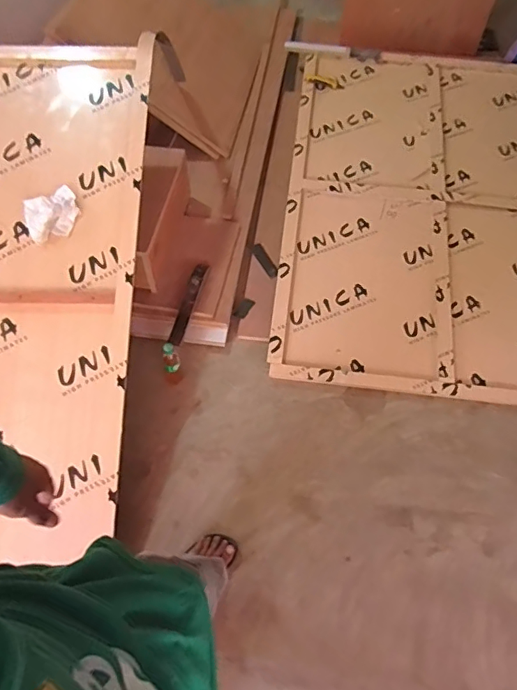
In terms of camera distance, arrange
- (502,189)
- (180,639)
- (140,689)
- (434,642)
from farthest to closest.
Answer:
(502,189) > (434,642) > (180,639) > (140,689)

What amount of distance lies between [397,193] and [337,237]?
338 mm

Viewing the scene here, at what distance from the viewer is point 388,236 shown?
1.90m

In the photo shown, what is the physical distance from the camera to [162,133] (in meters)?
2.15

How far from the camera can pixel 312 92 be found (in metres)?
2.22

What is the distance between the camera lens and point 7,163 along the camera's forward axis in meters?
1.51

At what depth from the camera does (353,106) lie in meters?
2.17

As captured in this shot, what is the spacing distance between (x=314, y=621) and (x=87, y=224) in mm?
1273

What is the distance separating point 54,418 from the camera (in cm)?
135.9

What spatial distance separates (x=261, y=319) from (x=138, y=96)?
827 millimetres

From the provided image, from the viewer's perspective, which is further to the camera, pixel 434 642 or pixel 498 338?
pixel 498 338

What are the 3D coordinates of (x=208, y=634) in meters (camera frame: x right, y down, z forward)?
(-0.053, 0.309, 0.523)

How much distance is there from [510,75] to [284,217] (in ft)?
4.44

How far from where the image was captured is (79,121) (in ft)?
5.10

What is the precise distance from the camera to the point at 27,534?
120.7cm

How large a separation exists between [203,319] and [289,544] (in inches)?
30.67

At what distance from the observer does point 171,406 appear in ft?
5.32

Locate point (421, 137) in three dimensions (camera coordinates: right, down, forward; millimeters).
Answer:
(701, -893, 2105)

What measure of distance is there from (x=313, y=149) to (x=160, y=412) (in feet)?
4.17

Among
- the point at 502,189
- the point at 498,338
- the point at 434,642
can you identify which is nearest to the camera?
the point at 434,642

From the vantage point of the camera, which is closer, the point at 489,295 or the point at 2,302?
the point at 2,302

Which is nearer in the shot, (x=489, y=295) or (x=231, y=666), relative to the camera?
(x=231, y=666)

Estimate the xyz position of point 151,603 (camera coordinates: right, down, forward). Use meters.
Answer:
(-0.102, 0.246, 0.467)
